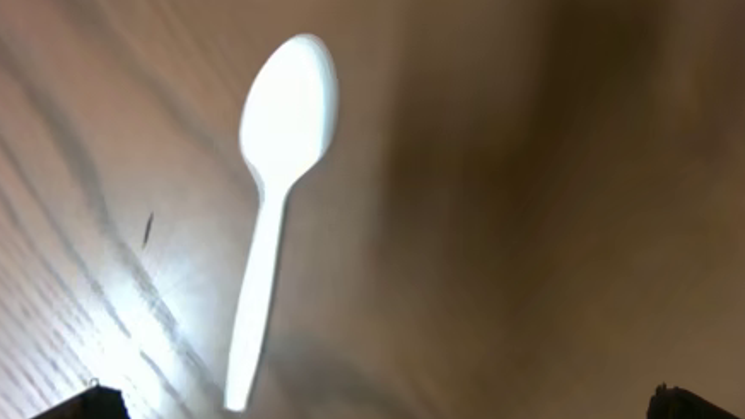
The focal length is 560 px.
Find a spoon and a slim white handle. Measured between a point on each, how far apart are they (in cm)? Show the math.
Spoon: at (287, 113), depth ≈ 24.3 cm
Slim white handle: at (258, 284), depth ≈ 24.8 cm
Difference in the image plane ≈ 7.7 cm
Depth difference = 24.8 - 24.3 = 0.5 cm
Total distance = √(difference in the image plane² + depth difference²) = √(7.7² + 0.5²) = 7.7 cm
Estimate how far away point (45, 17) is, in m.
0.230
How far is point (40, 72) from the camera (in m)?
0.232
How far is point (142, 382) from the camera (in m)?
0.248
